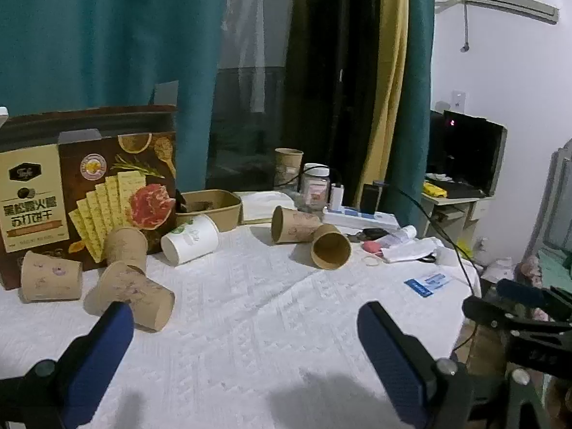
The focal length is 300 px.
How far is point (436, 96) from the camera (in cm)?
173.3
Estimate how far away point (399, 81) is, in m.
0.96
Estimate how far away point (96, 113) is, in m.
0.38
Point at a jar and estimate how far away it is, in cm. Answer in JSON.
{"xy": [316, 174], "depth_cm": 74.1}
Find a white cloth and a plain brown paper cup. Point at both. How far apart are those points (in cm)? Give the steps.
White cloth: at (257, 408), depth ≈ 26.0 cm
Plain brown paper cup: at (329, 248), depth ≈ 53.2 cm
Difference in the image plane ≈ 20.0 cm
Depth difference = 53.2 - 26.0 = 27.2 cm
Distance = sqrt(difference in the image plane^2 + depth difference^2) = sqrt(20.0^2 + 27.2^2) = 33.8 cm
